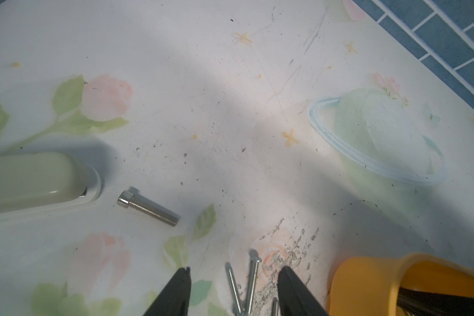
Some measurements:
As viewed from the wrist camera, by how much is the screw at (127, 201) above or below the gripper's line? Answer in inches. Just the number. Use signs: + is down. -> -0.2
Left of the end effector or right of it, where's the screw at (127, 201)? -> left
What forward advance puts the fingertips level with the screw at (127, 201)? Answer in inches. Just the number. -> 2.0
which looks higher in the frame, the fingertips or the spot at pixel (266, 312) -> the fingertips
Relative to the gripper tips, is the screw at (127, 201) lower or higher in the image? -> higher
